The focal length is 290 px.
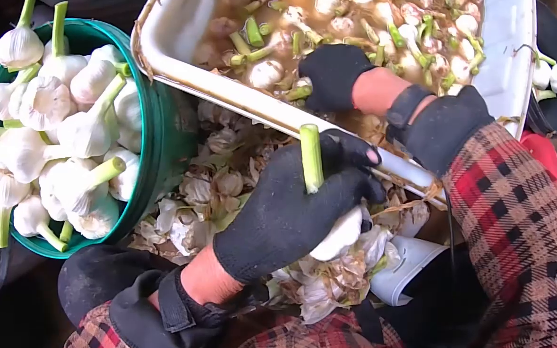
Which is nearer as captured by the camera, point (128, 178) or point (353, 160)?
point (353, 160)

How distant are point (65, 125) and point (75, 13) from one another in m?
0.44

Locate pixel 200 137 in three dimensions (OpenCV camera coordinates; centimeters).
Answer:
(-15.7, -7.4, 57.3)

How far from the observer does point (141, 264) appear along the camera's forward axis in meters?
0.27

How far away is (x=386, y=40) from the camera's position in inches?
15.74

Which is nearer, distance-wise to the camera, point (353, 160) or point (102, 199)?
point (353, 160)

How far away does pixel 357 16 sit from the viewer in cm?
40.1

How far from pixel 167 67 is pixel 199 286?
0.22 meters

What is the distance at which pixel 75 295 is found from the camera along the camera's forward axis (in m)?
0.21

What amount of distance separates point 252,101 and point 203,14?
0.637 ft

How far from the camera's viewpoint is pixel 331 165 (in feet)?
0.68

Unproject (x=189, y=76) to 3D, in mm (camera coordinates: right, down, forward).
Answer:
(-89, -100, 274)

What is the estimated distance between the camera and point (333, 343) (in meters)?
0.24

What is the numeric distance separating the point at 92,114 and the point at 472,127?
348 millimetres

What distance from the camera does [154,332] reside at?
174mm

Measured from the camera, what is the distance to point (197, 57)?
0.39m

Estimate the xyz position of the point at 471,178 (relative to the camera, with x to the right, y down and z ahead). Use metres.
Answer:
(0.156, 0.004, 0.197)

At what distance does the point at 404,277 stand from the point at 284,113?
0.34m

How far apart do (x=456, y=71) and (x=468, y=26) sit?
0.11 meters

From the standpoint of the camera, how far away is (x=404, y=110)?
252 mm
